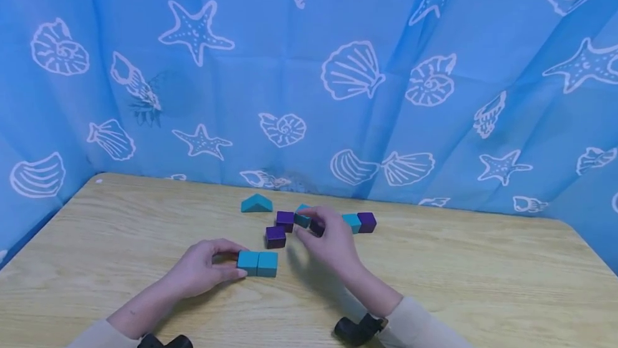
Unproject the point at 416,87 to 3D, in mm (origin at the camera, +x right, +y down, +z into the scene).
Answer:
(166, -148, 458)

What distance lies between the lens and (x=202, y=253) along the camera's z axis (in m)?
0.40

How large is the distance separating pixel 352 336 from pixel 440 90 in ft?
1.31

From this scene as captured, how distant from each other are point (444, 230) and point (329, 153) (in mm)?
282

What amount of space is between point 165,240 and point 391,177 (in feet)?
1.39

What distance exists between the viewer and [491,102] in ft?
1.44

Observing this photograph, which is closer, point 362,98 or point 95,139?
point 362,98

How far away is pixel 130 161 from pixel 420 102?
0.56 meters

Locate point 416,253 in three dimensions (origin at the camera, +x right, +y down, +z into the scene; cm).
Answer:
(19.0, 15.5, 53.3)

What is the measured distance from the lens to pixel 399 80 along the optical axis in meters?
0.42

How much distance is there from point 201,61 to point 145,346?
15.81 inches

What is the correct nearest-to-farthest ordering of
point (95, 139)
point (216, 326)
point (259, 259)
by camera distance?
point (216, 326) < point (259, 259) < point (95, 139)

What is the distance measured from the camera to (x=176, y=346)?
0.35 metres

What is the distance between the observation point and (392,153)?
540 millimetres

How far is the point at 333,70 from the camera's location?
438 millimetres

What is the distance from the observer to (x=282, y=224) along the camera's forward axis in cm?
52.0

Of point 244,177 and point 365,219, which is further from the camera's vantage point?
point 244,177

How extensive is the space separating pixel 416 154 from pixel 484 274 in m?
0.25

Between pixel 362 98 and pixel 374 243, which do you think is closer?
pixel 362 98

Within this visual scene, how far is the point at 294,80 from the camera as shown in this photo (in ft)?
1.48

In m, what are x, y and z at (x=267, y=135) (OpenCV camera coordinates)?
(-0.074, -0.077, 0.524)

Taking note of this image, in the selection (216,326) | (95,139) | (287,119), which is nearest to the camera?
(216,326)

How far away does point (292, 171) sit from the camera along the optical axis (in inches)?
23.41
